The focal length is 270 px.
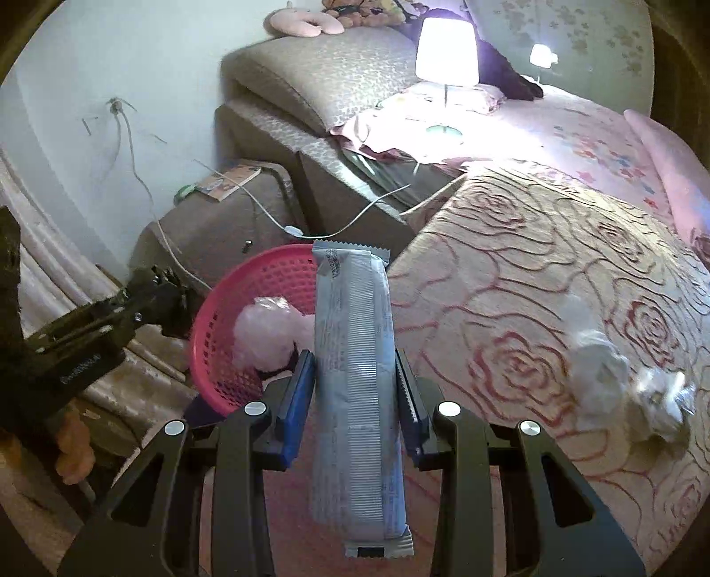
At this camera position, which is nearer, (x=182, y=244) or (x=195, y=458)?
(x=195, y=458)

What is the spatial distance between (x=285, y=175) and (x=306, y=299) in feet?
1.989

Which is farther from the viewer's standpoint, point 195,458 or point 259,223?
point 259,223

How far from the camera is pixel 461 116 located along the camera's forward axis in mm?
733

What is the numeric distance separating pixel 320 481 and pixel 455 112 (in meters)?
1.039

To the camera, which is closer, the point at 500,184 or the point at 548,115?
the point at 500,184

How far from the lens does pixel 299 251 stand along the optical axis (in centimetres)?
31.8

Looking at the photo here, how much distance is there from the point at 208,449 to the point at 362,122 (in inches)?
35.02

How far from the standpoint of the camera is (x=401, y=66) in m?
0.886

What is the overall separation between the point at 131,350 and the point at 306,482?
79.3 centimetres

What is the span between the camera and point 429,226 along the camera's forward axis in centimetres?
21.2

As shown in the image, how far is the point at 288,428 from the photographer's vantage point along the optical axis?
72 millimetres

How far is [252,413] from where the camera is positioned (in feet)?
0.242

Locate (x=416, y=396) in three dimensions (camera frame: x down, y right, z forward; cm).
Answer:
(3.5, 2.1, 8.6)

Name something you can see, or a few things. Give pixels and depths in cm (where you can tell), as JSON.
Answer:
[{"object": "pale pink crumpled wad", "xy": [266, 337], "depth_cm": 29.2}, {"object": "long grey-blue wrapper", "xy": [352, 377], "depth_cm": 10.2}, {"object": "red basket", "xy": [221, 355], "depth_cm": 30.1}, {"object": "bed", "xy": [532, 266], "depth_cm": 16.7}, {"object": "lit lamp", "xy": [447, 53]}]

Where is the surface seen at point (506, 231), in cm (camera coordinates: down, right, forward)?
(-4.9, 12.4, 19.1)

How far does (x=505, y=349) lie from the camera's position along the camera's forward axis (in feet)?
0.455

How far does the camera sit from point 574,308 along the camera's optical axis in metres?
0.141
